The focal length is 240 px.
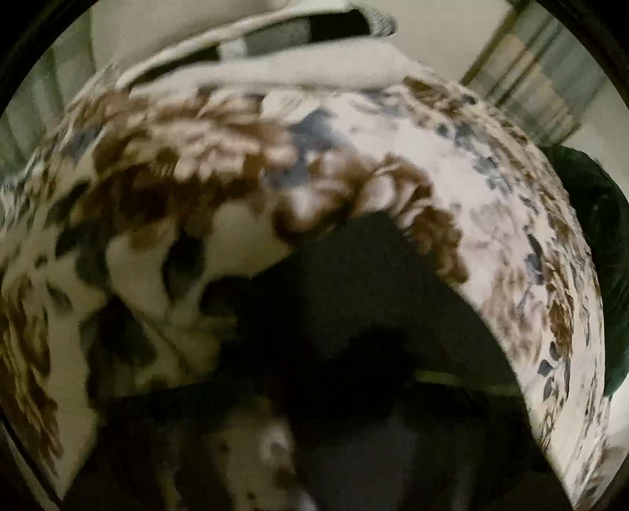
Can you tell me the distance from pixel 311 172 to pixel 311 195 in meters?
0.016

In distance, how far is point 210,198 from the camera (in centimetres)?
9.9

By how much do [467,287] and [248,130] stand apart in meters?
0.157

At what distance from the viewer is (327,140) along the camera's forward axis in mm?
136

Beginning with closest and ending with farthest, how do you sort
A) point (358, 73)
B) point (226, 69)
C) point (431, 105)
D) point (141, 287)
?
point (141, 287) < point (226, 69) < point (358, 73) < point (431, 105)

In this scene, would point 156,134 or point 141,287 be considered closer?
point 141,287

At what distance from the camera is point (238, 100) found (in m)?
0.135

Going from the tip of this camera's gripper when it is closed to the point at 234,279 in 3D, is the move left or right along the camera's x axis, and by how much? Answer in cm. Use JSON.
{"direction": "left", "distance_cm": 3.1}

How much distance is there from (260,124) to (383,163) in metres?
0.080

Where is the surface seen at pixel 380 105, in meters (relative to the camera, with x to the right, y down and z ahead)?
(0.058, -0.145, 0.180)

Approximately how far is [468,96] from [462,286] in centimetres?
48.3

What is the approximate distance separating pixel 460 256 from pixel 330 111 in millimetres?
135

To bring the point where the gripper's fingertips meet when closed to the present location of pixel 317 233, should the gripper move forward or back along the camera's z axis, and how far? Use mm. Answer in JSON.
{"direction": "back", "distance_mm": 25}

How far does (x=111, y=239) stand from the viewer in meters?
0.080

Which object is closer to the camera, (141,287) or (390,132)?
(141,287)

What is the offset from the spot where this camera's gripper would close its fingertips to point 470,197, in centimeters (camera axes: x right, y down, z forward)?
(12.2, -9.0, 2.9)

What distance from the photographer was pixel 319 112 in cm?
14.9

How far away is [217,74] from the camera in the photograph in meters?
0.146

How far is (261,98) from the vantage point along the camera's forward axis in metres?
0.142

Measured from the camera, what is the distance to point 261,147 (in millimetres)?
119

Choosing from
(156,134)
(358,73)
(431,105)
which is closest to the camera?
(156,134)

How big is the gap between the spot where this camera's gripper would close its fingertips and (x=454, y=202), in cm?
12.7

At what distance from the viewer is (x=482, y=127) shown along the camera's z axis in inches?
10.43

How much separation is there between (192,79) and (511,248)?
30.1cm

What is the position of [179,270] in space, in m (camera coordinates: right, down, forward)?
(-0.054, 0.001, 0.084)

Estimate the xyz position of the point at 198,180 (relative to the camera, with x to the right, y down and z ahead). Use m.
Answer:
(-0.057, -0.041, 0.101)

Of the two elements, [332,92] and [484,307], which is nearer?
[484,307]
